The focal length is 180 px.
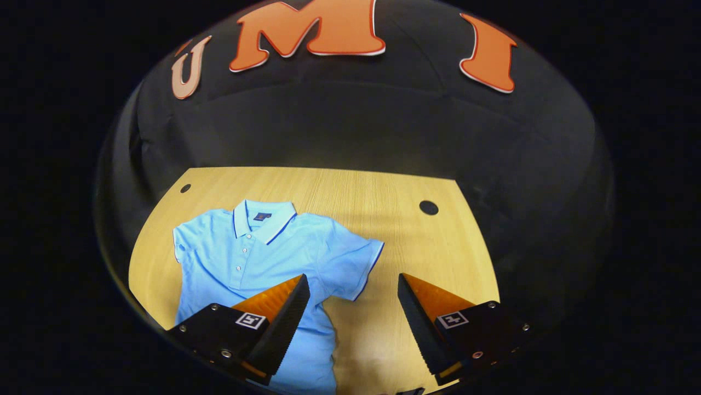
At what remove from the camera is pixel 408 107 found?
311 millimetres

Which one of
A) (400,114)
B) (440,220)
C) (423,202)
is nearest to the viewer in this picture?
(400,114)

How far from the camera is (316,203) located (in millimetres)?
405

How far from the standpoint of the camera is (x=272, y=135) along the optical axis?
1.310 feet

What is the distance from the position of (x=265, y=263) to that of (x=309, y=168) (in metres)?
0.332

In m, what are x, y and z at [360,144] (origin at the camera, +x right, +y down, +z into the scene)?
(0.024, -0.164, 0.416)

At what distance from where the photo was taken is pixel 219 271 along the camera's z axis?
0.249m

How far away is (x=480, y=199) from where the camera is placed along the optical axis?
52.3 centimetres

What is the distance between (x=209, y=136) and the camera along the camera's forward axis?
384 mm

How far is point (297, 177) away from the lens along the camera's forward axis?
18.70 inches

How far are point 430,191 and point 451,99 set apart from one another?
0.920 ft

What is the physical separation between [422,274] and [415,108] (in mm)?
380

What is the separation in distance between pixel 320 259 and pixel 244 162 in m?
0.440

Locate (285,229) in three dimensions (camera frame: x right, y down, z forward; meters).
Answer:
(-0.136, 0.063, 0.340)

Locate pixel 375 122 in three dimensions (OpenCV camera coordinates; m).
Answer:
(0.054, -0.204, 0.354)

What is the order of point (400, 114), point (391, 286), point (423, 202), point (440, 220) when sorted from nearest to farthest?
point (391, 286) < point (400, 114) < point (440, 220) < point (423, 202)

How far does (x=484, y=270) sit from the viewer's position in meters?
0.265

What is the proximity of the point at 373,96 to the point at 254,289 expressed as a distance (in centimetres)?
47.8

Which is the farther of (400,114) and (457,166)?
(457,166)

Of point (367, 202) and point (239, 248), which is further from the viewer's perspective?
point (367, 202)

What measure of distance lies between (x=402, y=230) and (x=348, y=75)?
379mm

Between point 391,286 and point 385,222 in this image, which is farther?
point 385,222

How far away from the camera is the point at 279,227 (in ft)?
1.114
